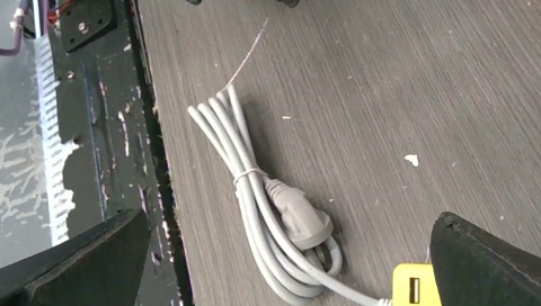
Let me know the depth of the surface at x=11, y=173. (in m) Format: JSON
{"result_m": 0.516}
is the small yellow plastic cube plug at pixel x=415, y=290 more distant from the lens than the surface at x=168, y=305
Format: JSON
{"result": false}
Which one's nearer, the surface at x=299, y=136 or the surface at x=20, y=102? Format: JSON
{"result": "surface at x=299, y=136"}
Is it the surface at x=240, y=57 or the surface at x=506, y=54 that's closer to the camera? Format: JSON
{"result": "surface at x=506, y=54"}
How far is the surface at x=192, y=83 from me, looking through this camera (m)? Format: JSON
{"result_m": 0.441}
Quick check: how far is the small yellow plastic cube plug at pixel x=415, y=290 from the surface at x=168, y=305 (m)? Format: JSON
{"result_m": 0.219}
